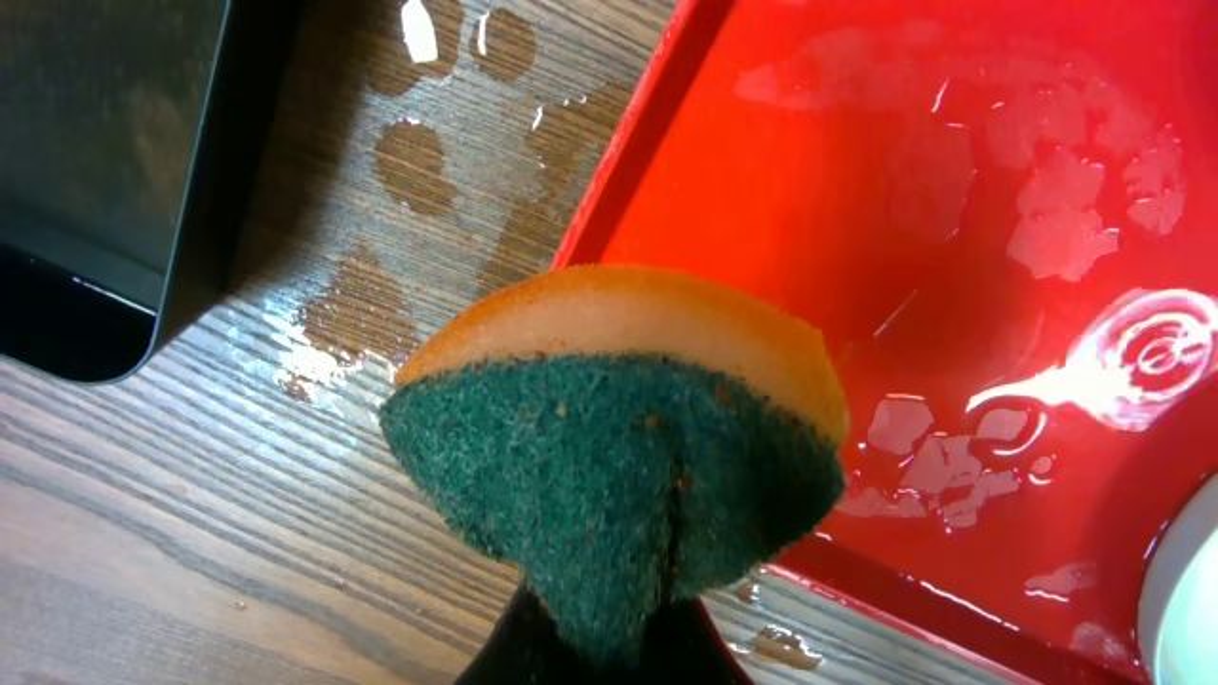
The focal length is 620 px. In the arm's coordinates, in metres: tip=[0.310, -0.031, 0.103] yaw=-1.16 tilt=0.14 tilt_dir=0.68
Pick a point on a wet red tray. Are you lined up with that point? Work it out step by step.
Wet red tray: at (920, 164)
Spot straight below the gripper: (622, 340)
Gap right in the image ≈ 0.087 m
Gap up in the image ≈ 0.056 m
Image right, in the arm's axes = (cos(yaw), sin(yaw)) = (cos(-1.16), sin(-1.16)) = (0.399, -0.917)
Image up, in the arm's axes = (-sin(yaw), cos(yaw)) = (0.917, 0.399)
Move = gap right × image right + gap up × image up = 0.087 × (0.399, -0.917) + 0.056 × (0.917, 0.399) = (0.086, -0.057) m
Target = tip + move = (0.310, -0.031) + (0.086, -0.057) = (0.396, -0.088) m
Length of the move = √(0.086² + (-0.057)²) = 0.103 m
Lined up (within 0.02 m)? 0.103 ≥ 0.02, so no
